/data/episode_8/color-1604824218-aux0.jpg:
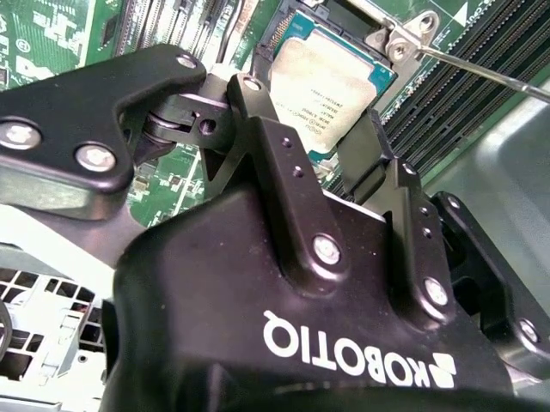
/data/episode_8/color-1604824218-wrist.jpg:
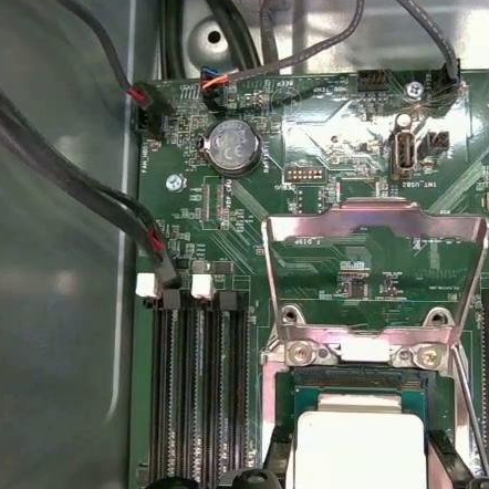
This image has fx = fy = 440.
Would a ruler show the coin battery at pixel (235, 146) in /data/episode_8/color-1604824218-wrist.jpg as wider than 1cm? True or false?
True
